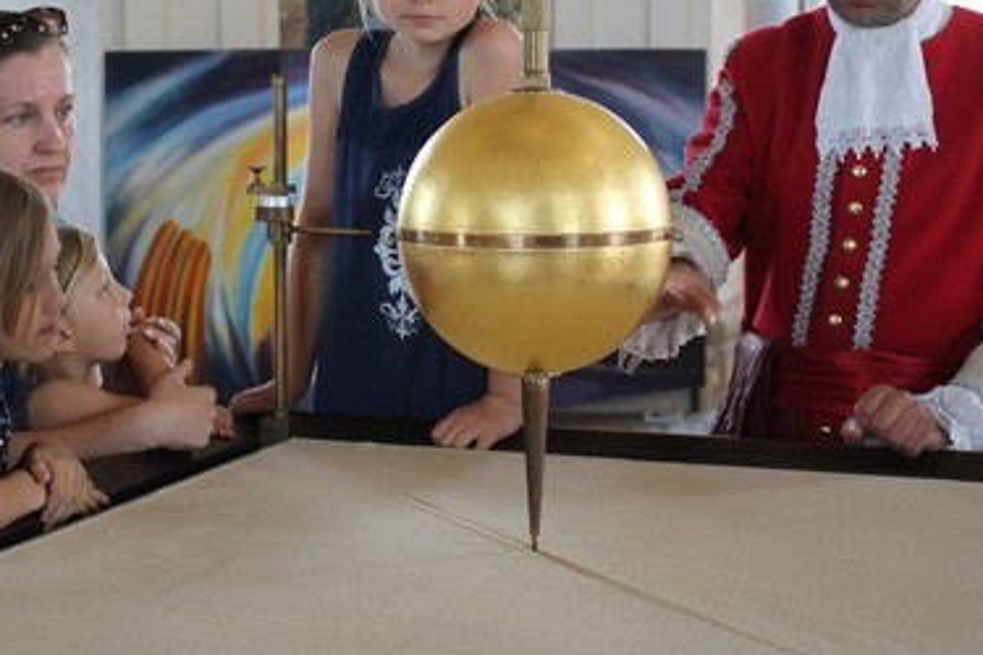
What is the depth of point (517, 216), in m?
1.29
